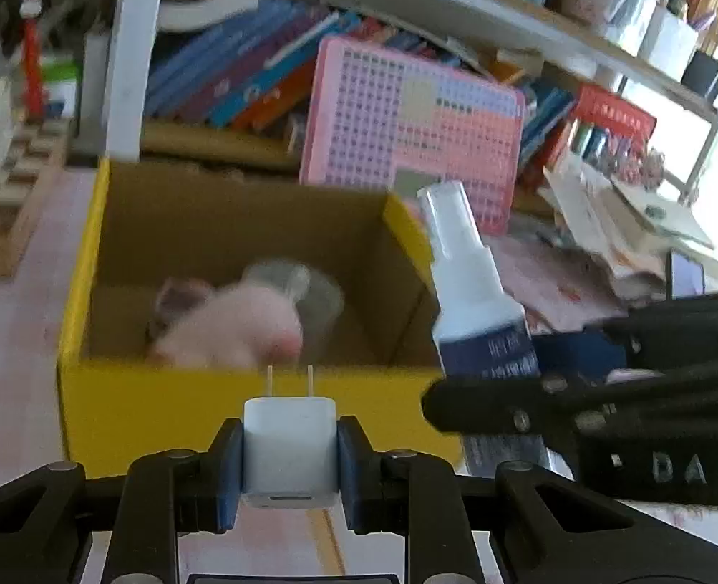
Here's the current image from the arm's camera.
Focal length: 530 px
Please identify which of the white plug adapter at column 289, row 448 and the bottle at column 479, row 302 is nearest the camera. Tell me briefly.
It looks like the white plug adapter is nearer.
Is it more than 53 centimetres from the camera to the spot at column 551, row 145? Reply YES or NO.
YES
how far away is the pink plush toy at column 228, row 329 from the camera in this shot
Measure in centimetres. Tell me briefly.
Somewhere near 31.8 centimetres.
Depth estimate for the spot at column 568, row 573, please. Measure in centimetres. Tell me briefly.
Roughly 6.1 centimetres.
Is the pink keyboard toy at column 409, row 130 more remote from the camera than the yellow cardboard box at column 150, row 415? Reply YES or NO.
YES
